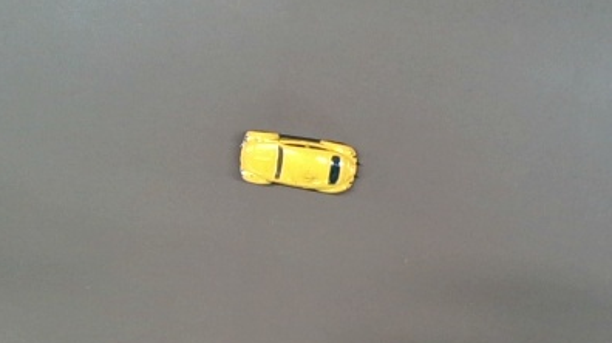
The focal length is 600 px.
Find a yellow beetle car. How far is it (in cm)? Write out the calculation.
Location: (306, 163)
Edge pixels: (240, 155), (356, 169)
Span in the image = sqrt((356 - 240)^2 + (169 - 155)^2) = 117 px
Actual span: about 10.6 cm
Distance = focal length * actual span / span in the image = 600 * 10.6 / 117 = 54.4 cm
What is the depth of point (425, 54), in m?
0.54
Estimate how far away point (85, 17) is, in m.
0.54
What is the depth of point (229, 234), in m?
0.58
